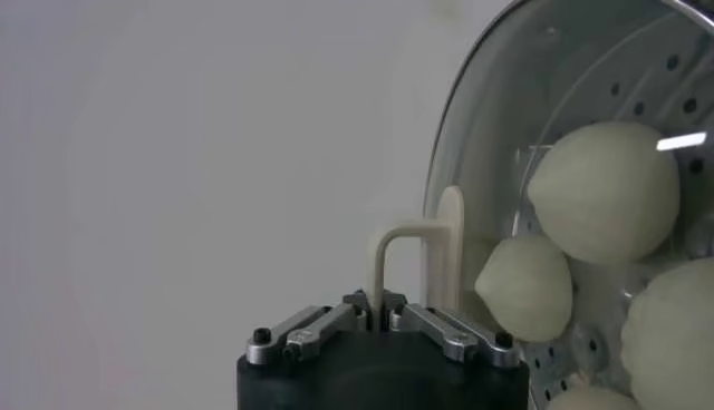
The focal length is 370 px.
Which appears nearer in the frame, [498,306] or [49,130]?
[498,306]

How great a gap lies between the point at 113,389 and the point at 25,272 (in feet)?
0.686

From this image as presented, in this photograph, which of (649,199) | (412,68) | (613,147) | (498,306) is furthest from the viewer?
(412,68)

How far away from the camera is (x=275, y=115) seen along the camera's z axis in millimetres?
523

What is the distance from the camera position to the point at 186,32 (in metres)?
0.517

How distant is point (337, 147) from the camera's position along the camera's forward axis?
522mm

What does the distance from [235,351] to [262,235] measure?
0.171 metres

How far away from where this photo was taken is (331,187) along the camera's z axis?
0.528m

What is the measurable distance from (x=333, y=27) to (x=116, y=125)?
1.116ft

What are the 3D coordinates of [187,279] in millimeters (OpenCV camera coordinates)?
(-245, 104, 524)

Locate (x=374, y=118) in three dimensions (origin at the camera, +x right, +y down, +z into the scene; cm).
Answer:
(2.2, -12.4, 51.8)

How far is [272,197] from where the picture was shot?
528mm

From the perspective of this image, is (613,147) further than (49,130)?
No

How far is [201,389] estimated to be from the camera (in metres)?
0.521

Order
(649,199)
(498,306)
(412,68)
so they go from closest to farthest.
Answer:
1. (649,199)
2. (498,306)
3. (412,68)

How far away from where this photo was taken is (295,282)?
0.526 meters

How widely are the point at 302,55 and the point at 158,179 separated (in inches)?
10.75

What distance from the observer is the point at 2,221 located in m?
0.518

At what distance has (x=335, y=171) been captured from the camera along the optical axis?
52.7 cm

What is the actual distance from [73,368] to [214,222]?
11.40 inches

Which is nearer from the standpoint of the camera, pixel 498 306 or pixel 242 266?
pixel 498 306

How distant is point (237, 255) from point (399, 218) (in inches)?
9.43

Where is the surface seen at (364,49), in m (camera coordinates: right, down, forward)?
(0.008, -0.222, 0.517)
